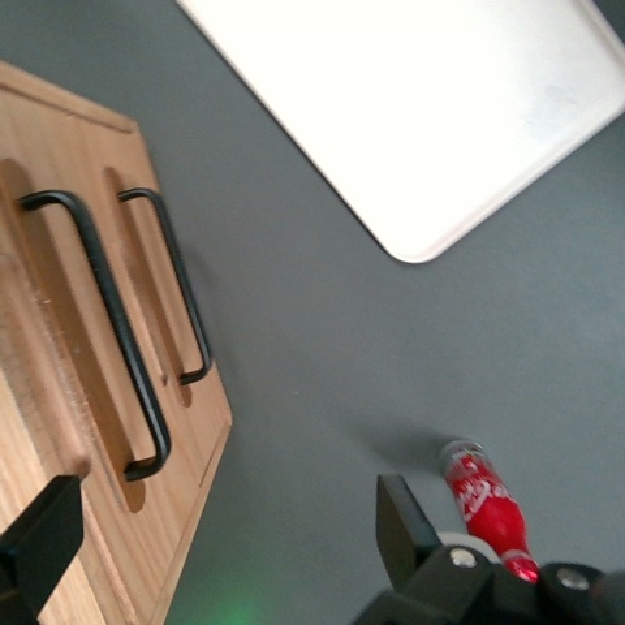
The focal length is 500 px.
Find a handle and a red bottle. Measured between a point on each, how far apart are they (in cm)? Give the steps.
Handle: at (139, 469), depth ≈ 29.3 cm
Red bottle: at (492, 514), depth ≈ 44.6 cm
Gap across the image ≈ 29.5 cm
Depth gap = 44.6 - 29.3 = 15.3 cm
Straight-line distance = √(gap across the image² + depth gap²) = √(29.5² + 15.3²) = 33.2 cm
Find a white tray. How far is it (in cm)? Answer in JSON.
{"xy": [429, 107], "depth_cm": 48.0}
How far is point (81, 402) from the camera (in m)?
0.272
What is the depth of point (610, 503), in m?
0.563
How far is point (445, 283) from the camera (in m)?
0.522
